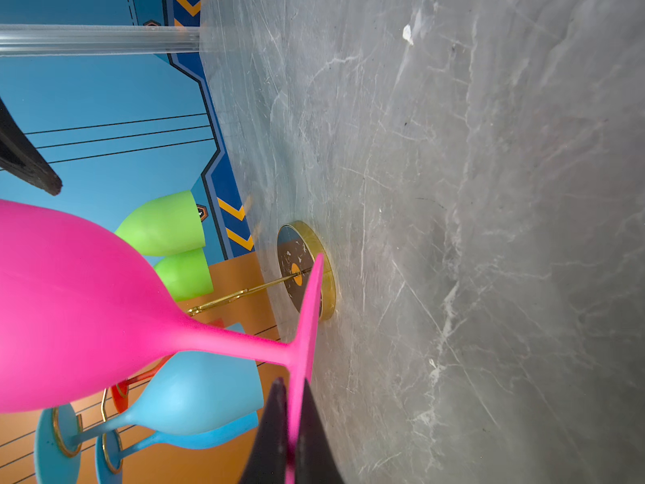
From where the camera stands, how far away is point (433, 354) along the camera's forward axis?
255 millimetres

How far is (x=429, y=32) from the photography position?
0.184 metres

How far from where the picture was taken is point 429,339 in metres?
0.255

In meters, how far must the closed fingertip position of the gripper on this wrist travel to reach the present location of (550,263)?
0.157

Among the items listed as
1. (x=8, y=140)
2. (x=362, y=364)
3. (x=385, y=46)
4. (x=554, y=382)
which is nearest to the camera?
(x=8, y=140)

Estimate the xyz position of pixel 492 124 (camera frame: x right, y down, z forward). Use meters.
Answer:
(0.096, -0.064, 0.169)

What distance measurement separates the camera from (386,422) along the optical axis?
354 millimetres

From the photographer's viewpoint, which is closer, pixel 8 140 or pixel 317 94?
pixel 8 140

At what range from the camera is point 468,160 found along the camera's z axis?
0.185m

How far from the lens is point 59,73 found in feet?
1.929

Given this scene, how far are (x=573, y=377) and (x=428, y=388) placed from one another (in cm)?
12.5

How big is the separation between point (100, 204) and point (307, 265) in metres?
0.567

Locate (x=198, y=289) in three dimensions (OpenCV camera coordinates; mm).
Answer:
(-205, 72, 423)

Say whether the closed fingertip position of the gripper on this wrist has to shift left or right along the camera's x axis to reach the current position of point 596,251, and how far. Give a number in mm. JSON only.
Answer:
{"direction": "right", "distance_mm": 143}

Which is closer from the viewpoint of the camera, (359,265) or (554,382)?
(554,382)

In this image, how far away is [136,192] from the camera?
63.4 cm

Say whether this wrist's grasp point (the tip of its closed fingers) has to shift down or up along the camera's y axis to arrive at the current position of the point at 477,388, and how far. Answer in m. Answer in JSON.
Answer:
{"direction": "down", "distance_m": 0.056}

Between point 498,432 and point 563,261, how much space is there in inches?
5.40

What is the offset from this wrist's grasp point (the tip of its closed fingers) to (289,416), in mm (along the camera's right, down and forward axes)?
(3, -4, -19)

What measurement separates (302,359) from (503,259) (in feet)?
0.512

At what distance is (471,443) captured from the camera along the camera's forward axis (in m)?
0.247

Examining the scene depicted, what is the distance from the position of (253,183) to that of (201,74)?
0.428 metres

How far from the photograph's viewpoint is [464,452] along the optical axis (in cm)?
25.5

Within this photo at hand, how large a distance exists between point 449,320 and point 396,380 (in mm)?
120

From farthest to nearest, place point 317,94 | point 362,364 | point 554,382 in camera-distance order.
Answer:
1. point 362,364
2. point 317,94
3. point 554,382

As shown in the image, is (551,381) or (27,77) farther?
(27,77)

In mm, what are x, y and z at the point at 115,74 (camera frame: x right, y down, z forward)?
(-546, -414, 646)
